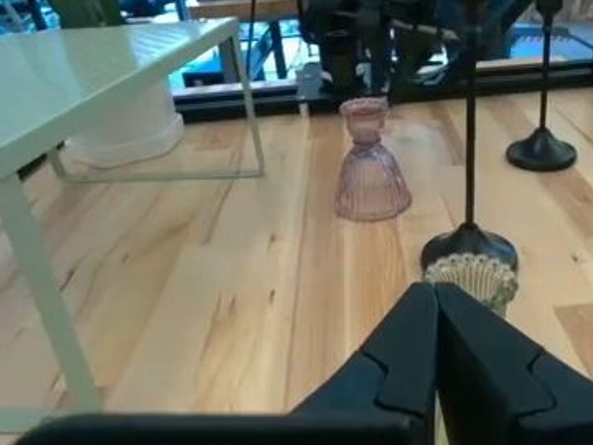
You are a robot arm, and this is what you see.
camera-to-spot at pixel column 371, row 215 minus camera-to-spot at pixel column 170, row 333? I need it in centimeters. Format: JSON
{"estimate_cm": 8.8}

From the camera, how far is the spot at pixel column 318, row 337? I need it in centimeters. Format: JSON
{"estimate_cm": 33.7}

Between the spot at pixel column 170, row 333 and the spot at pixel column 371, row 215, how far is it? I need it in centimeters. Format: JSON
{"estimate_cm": 18.6}

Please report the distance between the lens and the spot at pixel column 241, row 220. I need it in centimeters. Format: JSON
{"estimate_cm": 49.0}

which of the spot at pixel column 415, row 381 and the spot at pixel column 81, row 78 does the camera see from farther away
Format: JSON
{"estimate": "spot at pixel column 81, row 78"}

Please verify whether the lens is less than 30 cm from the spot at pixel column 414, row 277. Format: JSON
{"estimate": false}

